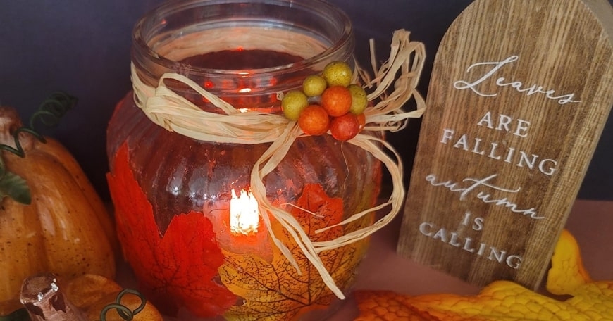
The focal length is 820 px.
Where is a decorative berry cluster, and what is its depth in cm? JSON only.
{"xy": [327, 103], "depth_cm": 34.1}
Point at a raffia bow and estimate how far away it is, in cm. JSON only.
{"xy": [290, 131], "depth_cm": 35.3}
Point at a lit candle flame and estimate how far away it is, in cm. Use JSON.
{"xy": [244, 213], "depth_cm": 37.5}
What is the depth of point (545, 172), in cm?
40.7
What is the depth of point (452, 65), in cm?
39.9
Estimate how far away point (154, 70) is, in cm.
36.9
